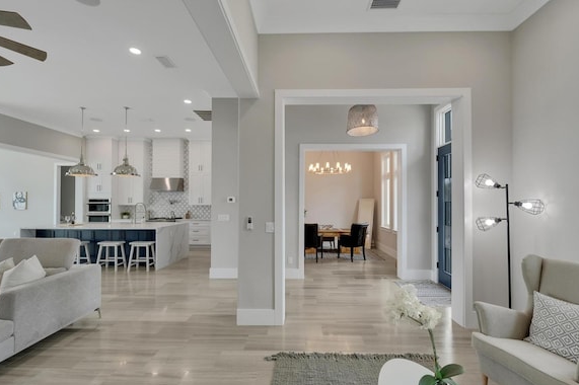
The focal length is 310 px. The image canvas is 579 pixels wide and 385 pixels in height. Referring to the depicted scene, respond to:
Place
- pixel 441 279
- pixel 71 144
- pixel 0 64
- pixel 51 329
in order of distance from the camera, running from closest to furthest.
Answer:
pixel 0 64
pixel 51 329
pixel 441 279
pixel 71 144

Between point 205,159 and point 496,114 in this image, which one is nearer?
point 496,114

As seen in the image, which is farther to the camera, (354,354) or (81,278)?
(81,278)

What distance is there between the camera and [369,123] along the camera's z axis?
4.50m

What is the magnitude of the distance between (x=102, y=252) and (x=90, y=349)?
441cm

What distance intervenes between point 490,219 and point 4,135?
9036 millimetres

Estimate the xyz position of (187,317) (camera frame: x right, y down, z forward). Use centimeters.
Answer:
(-125, 153, 377)

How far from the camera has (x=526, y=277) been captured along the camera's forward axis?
2460 mm

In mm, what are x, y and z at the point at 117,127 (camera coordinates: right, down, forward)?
(-4401, -1665, 8044)

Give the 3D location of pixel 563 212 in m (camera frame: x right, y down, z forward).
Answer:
(2.47, 0.18, 2.72)

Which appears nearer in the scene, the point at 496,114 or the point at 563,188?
the point at 563,188

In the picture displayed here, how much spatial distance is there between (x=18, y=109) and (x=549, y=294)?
9.17m

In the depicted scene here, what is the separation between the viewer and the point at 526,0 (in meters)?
3.17

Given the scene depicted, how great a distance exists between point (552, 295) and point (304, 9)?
11.5ft

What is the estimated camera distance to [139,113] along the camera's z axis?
6.93m

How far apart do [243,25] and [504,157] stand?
3.08 m

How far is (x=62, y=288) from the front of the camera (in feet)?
10.2

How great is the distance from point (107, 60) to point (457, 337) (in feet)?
18.0

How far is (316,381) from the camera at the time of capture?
2.36 meters

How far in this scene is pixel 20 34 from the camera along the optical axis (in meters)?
3.69

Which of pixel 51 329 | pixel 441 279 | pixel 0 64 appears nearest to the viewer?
pixel 0 64

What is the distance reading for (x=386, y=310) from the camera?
4.85ft

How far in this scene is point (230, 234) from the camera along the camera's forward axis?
590 centimetres
